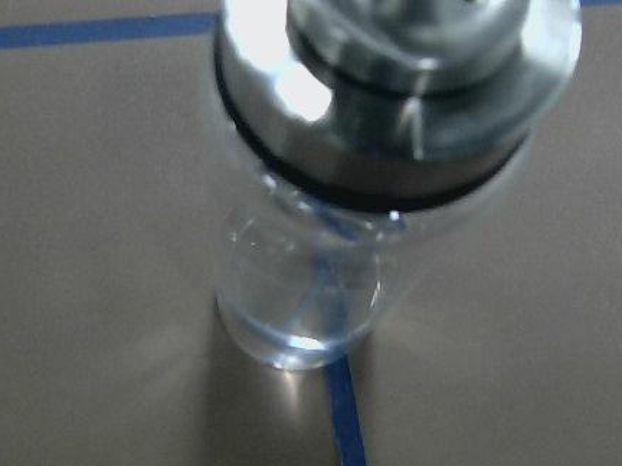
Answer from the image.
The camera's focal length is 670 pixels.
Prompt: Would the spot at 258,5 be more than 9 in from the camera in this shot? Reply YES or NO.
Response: NO

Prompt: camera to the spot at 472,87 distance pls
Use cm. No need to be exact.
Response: 10

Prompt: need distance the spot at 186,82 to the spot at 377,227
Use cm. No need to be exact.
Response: 17

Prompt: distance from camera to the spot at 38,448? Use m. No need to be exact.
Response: 0.23

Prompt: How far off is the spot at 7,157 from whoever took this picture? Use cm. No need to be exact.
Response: 25

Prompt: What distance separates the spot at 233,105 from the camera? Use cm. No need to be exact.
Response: 11

